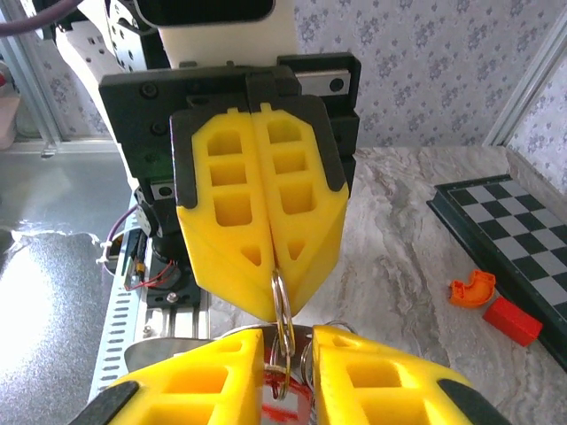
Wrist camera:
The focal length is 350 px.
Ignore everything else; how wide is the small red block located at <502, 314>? 3.9 cm
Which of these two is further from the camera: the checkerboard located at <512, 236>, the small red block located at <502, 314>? the checkerboard
